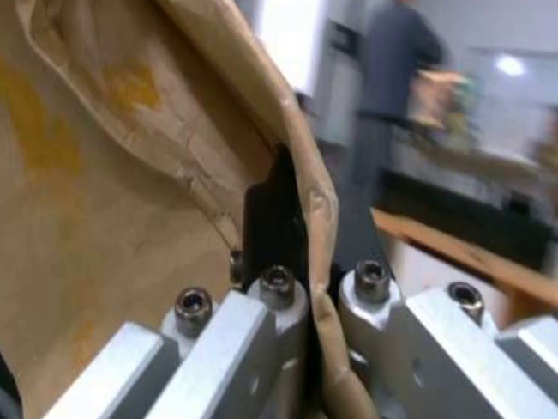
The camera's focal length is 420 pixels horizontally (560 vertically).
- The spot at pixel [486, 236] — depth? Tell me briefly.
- Roughly 6.3 ft from the viewpoint.
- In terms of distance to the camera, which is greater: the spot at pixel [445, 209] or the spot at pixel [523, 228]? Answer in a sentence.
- The spot at pixel [445, 209] is the farther one.
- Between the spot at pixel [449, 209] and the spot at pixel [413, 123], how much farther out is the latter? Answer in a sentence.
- The spot at pixel [413, 123] sits 2.5 ft further back.
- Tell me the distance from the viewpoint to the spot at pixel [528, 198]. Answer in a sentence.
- The camera is 9.8 ft from the spot at pixel [528, 198].
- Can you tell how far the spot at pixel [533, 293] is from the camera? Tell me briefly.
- About 4.9 ft from the camera.
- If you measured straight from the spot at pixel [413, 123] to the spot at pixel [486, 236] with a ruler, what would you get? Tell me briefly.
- Somewhere around 3.5 ft.
